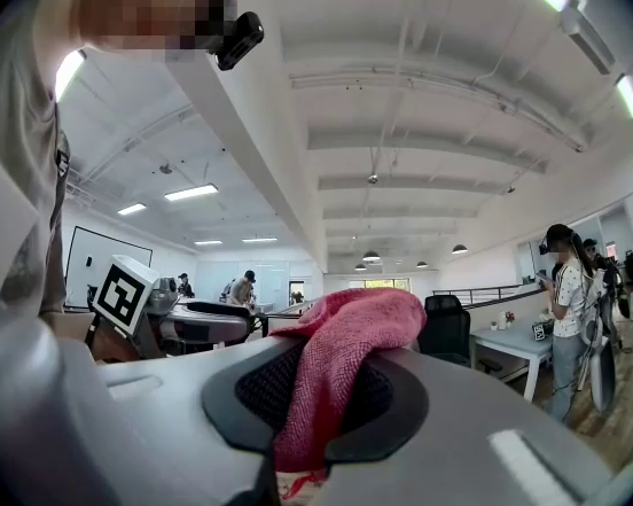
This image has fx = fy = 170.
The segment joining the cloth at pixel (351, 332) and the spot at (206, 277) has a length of 6.83 m.
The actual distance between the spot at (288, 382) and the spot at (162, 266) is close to 6.69 m.
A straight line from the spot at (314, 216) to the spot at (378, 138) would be 2.06 m long.
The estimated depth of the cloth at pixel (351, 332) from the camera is 0.08 m.
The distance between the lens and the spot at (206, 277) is 5.60 m.
